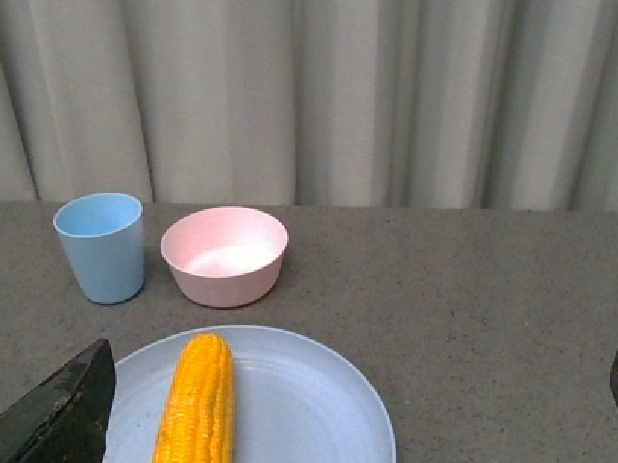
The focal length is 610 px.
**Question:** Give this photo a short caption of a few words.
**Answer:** Corn on a plate near tableware

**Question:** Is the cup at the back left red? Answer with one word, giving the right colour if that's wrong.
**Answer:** Blue

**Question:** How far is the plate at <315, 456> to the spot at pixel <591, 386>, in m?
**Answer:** 0.224 m.

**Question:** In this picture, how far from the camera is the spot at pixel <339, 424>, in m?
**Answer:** 0.425 m.

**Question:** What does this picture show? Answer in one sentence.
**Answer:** A yellow ear of corn lies on a pale plate on a brownish-grey surface, with a blue cup and a pink bowl behind it and a light curtain in the background.

